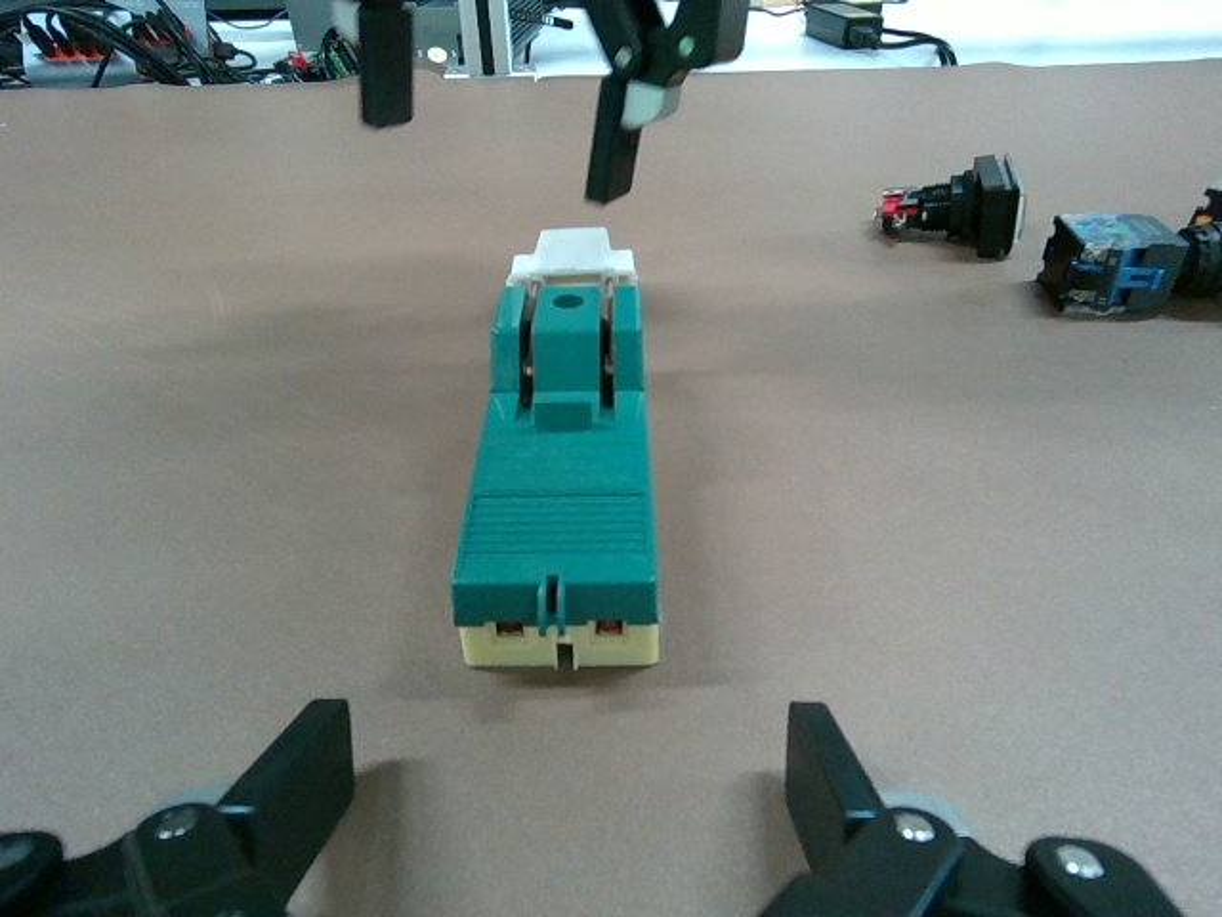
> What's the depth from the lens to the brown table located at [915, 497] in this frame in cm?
21 cm
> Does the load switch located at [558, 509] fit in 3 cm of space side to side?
nope
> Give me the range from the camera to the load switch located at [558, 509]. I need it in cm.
17 cm
